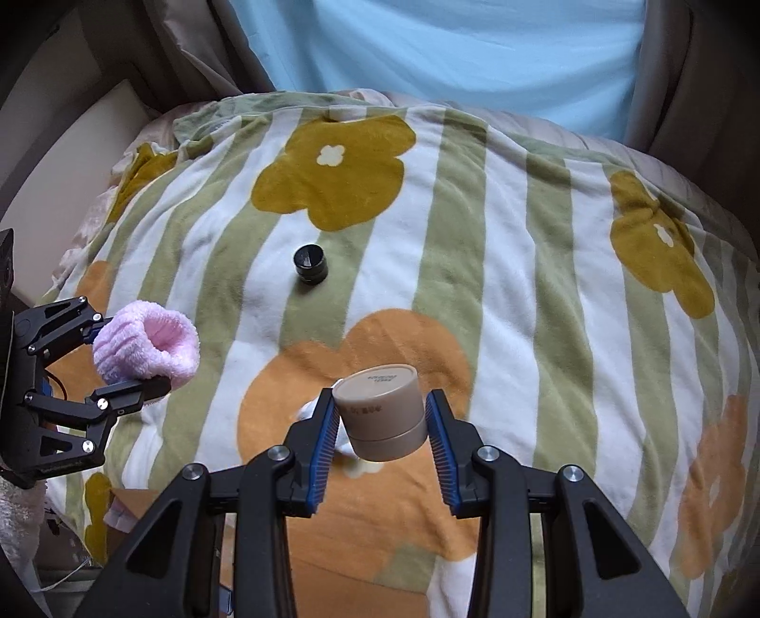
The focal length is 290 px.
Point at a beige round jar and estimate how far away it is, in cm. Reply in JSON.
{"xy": [380, 409], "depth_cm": 9.8}
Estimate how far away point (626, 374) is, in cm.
22.4
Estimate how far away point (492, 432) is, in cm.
22.8
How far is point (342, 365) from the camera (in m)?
0.277
